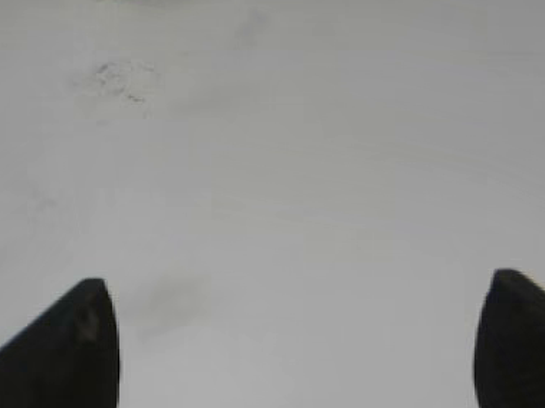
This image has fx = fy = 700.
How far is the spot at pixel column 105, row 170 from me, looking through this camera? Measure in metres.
Depth: 0.443 m.

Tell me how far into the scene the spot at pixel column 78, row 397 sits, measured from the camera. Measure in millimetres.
Estimated at 102 mm.

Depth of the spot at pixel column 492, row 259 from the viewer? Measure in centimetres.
Close to 38.1 cm.

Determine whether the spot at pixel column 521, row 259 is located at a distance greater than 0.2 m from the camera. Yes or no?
Yes

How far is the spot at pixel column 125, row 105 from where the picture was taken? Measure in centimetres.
The depth is 47.2 cm.

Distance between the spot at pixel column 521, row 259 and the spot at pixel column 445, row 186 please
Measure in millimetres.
Looks like 62 mm.

